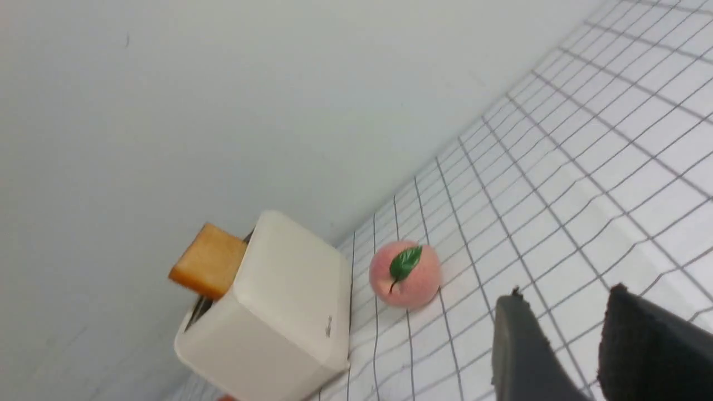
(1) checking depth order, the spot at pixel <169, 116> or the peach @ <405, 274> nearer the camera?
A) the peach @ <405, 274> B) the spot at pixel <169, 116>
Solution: A
